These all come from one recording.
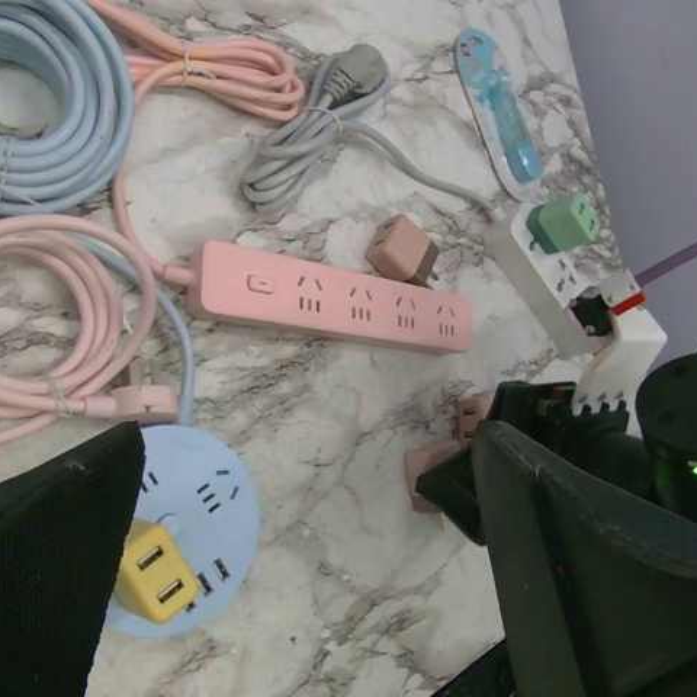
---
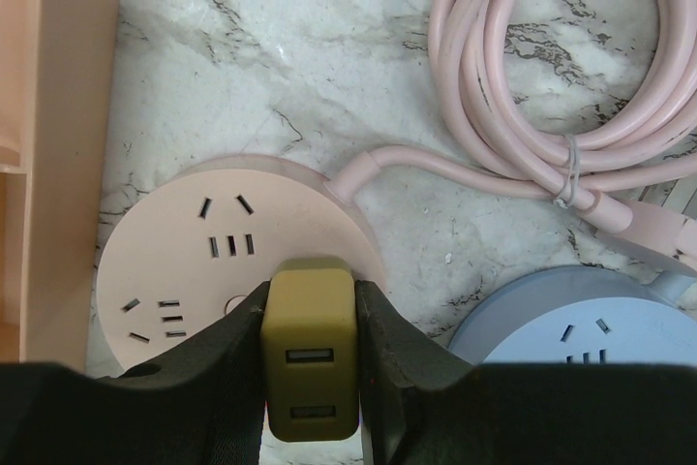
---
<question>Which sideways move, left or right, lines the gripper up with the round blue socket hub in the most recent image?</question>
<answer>right</answer>
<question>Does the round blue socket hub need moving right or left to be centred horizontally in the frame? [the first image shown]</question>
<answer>right</answer>
